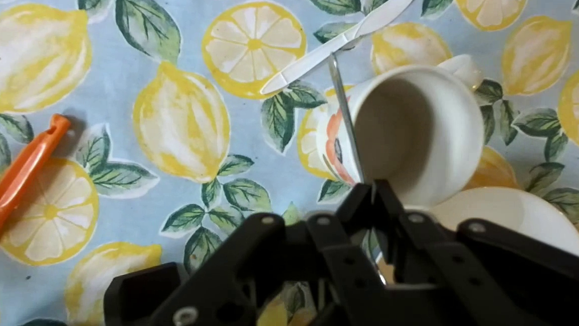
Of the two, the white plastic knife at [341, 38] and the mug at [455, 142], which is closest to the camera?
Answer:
The mug.
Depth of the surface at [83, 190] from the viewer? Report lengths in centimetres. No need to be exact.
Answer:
28 centimetres.
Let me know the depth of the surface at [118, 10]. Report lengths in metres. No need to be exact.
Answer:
0.27 metres.
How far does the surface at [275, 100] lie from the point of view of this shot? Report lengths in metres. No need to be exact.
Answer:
0.29 metres.
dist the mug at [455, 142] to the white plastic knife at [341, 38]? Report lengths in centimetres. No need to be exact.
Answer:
13 centimetres.
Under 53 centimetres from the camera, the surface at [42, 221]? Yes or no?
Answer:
Yes.
